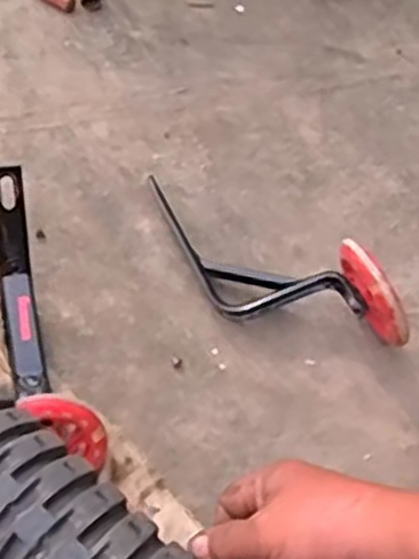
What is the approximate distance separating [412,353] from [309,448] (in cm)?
13.9

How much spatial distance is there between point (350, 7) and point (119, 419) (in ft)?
1.904

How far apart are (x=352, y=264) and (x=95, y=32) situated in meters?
0.419

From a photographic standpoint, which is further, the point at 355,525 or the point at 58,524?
the point at 355,525

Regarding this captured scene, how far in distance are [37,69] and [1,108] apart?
0.226ft

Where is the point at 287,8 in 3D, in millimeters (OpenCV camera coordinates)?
(95, -328, 1018)

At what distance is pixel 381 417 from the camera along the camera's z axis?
82.5 cm

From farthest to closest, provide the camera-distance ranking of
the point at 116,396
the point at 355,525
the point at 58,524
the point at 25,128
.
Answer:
the point at 25,128 > the point at 116,396 > the point at 355,525 > the point at 58,524

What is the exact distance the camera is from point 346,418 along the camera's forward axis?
82.0 cm

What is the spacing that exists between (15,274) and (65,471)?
529 millimetres

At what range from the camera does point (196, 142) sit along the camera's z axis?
0.922m

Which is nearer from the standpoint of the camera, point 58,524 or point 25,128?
point 58,524

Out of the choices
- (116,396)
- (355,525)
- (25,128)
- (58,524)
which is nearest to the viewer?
(58,524)

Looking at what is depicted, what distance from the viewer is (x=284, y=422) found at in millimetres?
812

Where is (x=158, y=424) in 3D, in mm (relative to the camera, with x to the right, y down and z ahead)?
(-48, 135, 798)

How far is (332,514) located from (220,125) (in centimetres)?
57.0

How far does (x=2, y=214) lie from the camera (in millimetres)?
757

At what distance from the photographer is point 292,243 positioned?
89.0 centimetres

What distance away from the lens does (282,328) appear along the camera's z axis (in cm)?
85.2

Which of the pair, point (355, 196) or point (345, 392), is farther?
point (355, 196)

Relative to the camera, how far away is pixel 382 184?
929 mm

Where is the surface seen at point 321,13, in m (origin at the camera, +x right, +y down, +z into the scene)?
(0.136, -0.324, 1.027)

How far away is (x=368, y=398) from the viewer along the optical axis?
0.830 metres
